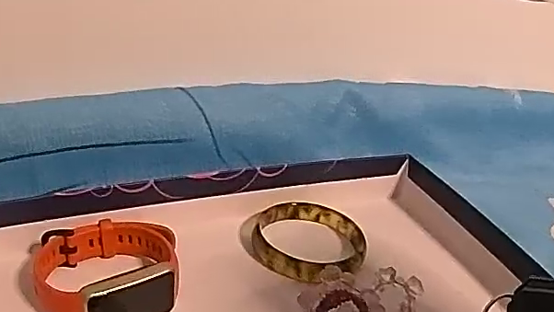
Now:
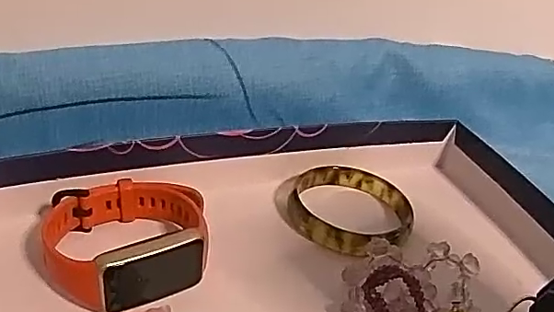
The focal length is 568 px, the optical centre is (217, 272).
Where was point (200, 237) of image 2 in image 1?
[172, 270]
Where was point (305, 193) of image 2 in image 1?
[268, 228]
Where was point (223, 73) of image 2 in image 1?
[193, 118]
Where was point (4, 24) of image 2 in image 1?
out of view
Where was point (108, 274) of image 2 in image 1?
[92, 303]
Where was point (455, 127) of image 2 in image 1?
[407, 161]
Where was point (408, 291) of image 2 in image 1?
out of view
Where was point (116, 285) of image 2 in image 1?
out of view
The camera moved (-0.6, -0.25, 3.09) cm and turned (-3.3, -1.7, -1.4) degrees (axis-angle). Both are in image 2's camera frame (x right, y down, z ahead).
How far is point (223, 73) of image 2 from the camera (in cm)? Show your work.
Match in image 1: (193, 118)
Lens distortion: too large to triangulate
Depth ≈ 31.3 cm
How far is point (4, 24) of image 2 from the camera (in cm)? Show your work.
Match in image 1: out of view, so can't triangulate
Depth ≈ 27.4 cm
